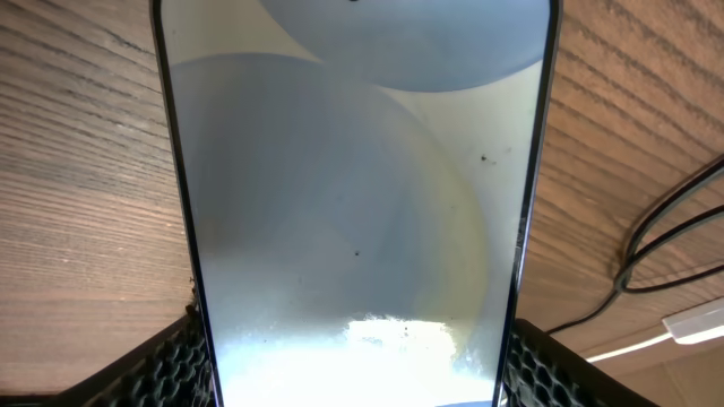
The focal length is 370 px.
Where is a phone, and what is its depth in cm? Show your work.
Pixel: (352, 193)
Edge pixels: (182, 203), (533, 203)
Size in the image = 533 − 182 = 351 px
Actual size ≈ 7.6 cm
Distance = focal length × actual size ÷ size in the image = 370 × 7.6 ÷ 351 = 8.0 cm
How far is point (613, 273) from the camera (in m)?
0.264
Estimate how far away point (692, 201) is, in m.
0.195
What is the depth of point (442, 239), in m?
0.081
